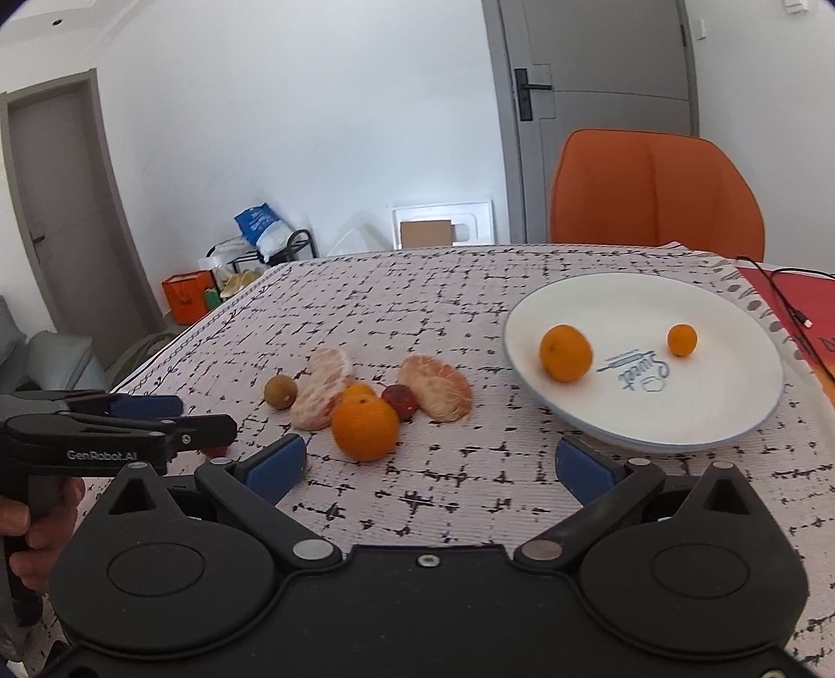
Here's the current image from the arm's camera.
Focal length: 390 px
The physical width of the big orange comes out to 0.044 m.
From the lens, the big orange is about 0.217 m away.
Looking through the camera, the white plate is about 0.185 m away.
